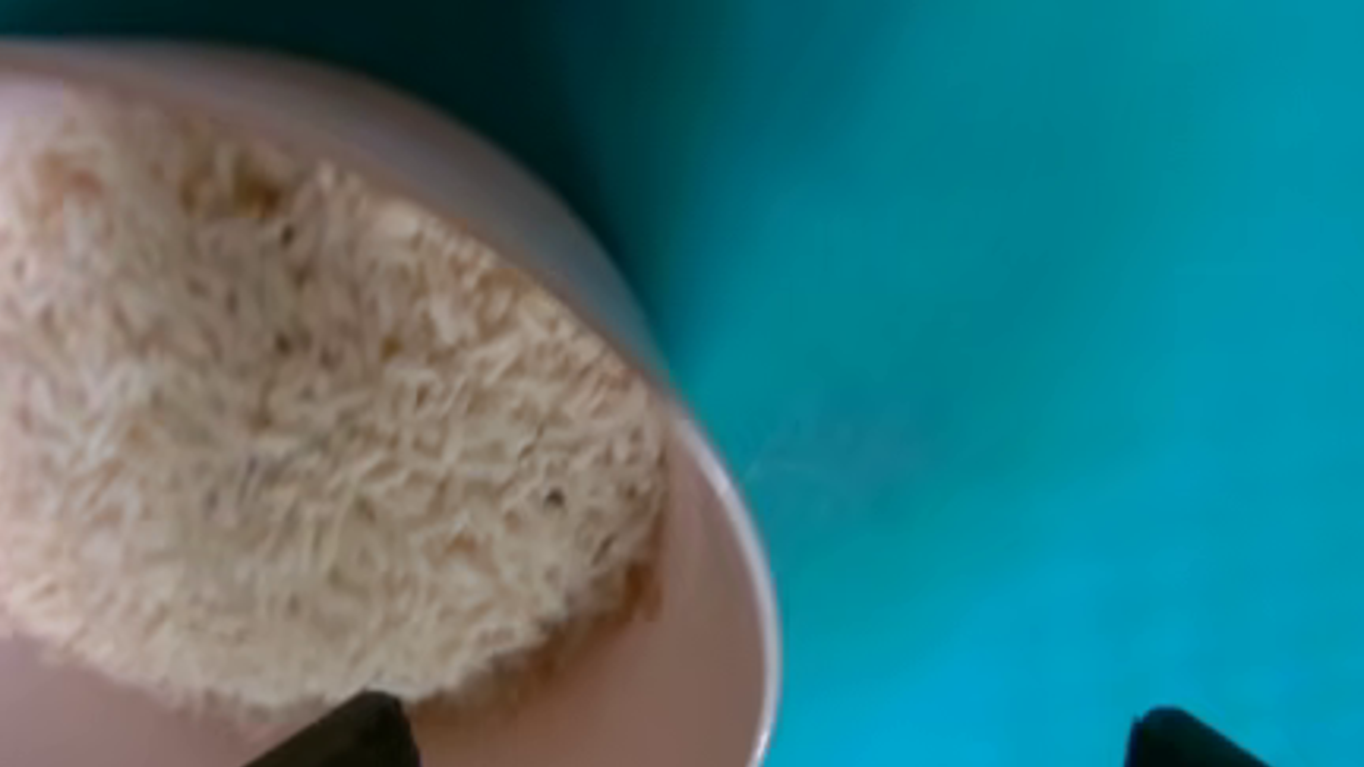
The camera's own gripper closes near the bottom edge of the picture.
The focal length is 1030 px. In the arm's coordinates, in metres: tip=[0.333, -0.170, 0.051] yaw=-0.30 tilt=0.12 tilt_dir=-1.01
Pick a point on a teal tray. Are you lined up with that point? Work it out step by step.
Teal tray: pixel (1097, 134)
Spot straight below the gripper: (754, 666)
Gap right in the picture ≈ 0.045 m
Gap up in the picture ≈ 0.040 m
Picture right, in the arm's axes = (cos(yaw), sin(yaw)) = (cos(-0.30), sin(-0.30)) = (0.955, -0.296)
Picture up, in the arm's axes = (-sin(yaw), cos(yaw)) = (0.296, 0.955)
Move = gap right * picture right + gap up * picture up = 0.045 * (0.955, -0.296) + 0.040 * (0.296, 0.955) = (0.055, 0.025) m
New position = tip + move = (0.333, -0.170) + (0.055, 0.025) = (0.388, -0.145) m
Length of the move = sqrt(0.055^2 + 0.025^2) = 0.060 m
Lined up (within 0.02 m)? 0.060 >= 0.02, so no
